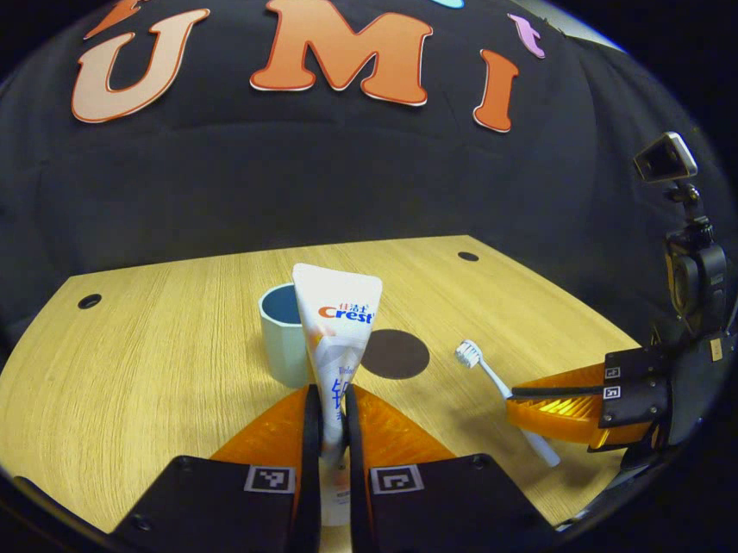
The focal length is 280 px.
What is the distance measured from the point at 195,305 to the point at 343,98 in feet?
1.77

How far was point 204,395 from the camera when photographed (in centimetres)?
24.2

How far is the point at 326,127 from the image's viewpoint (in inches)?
19.17

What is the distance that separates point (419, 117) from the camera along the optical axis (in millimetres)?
537

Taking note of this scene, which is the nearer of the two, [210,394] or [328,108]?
[210,394]

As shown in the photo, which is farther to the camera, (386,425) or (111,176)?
(111,176)

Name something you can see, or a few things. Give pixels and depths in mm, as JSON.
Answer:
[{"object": "toothpaste", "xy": [334, 328], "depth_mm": 128}]

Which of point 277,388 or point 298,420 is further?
point 277,388

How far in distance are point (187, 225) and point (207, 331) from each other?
30.4cm

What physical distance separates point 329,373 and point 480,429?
0.24 m

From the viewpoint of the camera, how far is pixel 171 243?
0.49m

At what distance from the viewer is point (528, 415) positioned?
16.5cm

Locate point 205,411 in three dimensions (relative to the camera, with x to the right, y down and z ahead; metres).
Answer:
(-0.169, 0.165, 0.222)

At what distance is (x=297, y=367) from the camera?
262mm

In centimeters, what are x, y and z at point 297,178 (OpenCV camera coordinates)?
(-14.4, -23.4, 53.0)

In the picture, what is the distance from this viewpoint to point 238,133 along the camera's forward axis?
42.6cm

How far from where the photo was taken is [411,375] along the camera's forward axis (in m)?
0.32

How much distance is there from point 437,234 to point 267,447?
0.74m
